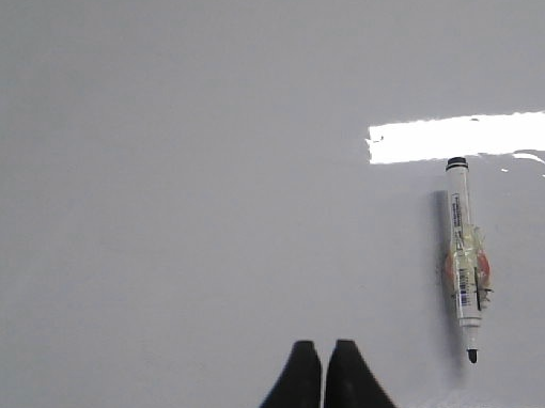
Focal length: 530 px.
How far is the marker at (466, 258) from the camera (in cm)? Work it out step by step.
True span ~ 14.2 cm
Edge pixels: (462, 158), (471, 361)
Span in pixels = sqrt((471 - 462)**2 + (361 - 158)**2) = 203 px
Depth = focal length * true span / span in pixels = 530 * 14.2 / 203 = 37.1 cm
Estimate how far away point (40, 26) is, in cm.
45.0
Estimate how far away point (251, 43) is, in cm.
43.7
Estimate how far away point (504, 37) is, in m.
0.43
